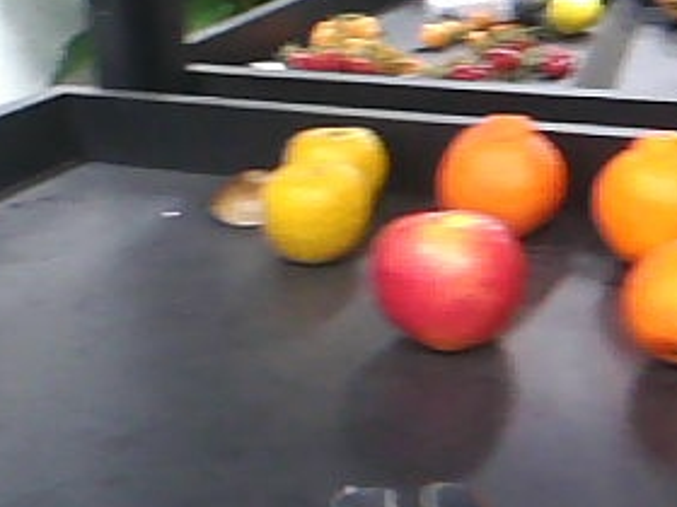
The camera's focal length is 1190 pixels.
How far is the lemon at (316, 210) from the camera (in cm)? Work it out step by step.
True span ≈ 8.0 cm
Edges: (267, 210), (371, 210)
Span in pixels = 371 − 267 = 104 px
Depth = focal length × true span ÷ span in pixels = 1190 × 8.0 ÷ 104 = 91.5 cm
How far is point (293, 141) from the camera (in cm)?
100.2
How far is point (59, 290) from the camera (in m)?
0.882
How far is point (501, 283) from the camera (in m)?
0.738
